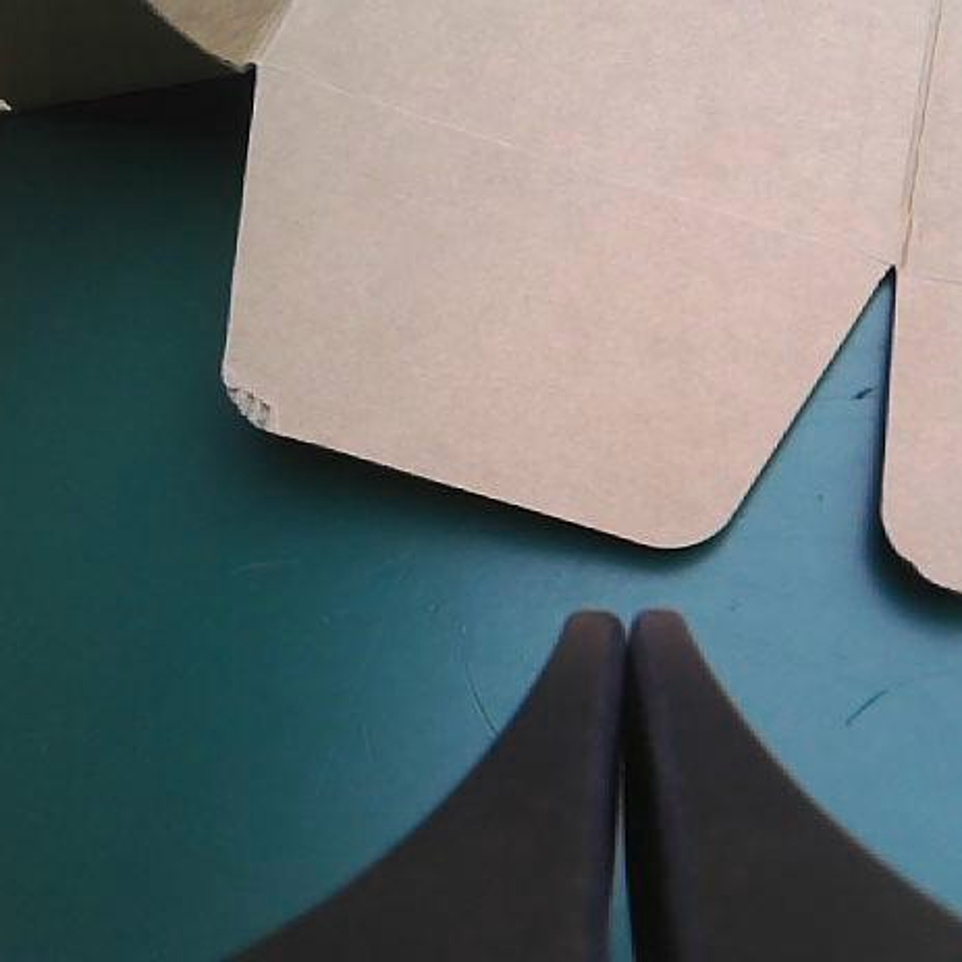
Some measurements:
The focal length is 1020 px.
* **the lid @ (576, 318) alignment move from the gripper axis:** Left: 1 centimetre; up: 0 centimetres.
